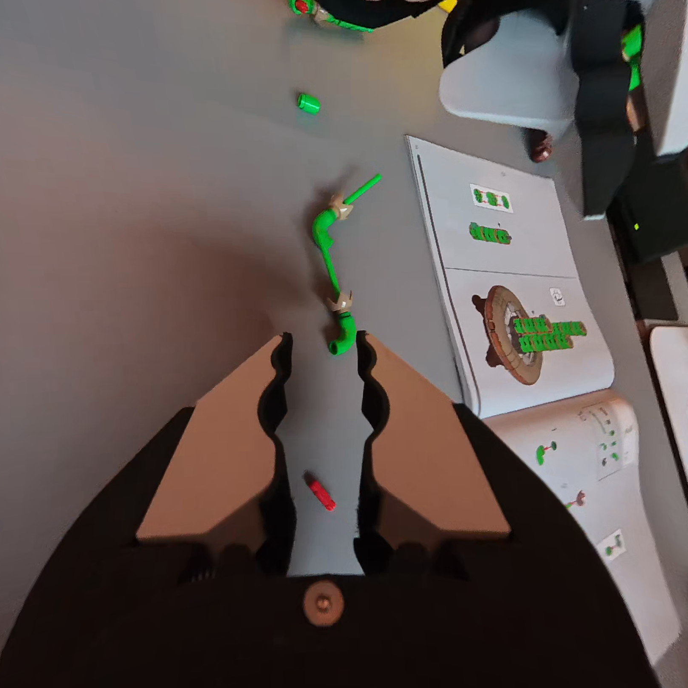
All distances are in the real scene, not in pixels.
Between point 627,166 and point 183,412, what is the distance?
0.153 m

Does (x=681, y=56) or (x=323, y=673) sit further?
(x=681, y=56)

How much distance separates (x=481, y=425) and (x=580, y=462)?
209 mm

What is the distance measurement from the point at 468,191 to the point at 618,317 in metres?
0.206

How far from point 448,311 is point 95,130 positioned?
0.198 metres

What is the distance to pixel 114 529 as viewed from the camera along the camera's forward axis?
6.0 cm

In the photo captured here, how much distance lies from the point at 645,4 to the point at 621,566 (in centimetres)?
31.5

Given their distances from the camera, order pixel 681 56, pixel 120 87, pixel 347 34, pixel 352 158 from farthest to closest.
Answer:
1. pixel 347 34
2. pixel 352 158
3. pixel 120 87
4. pixel 681 56

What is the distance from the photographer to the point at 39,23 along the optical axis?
0.143 metres

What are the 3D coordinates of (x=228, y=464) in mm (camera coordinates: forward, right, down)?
(74, -26, 27)

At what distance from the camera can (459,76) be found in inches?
5.41

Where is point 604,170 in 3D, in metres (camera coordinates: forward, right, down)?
(0.116, 0.082, -0.054)

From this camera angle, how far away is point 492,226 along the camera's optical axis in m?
0.272

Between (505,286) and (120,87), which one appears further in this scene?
(505,286)

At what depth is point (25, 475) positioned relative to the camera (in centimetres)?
10.2

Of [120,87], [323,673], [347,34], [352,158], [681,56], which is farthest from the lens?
[347,34]

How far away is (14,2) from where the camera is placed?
0.140m

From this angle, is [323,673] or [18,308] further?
[18,308]

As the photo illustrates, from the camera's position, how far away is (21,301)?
11.5cm

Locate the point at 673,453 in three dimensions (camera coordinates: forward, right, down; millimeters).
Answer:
(334, 313, 107)

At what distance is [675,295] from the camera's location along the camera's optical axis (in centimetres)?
43.1

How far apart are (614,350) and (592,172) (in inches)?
10.57

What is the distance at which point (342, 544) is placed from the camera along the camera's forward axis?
0.149m
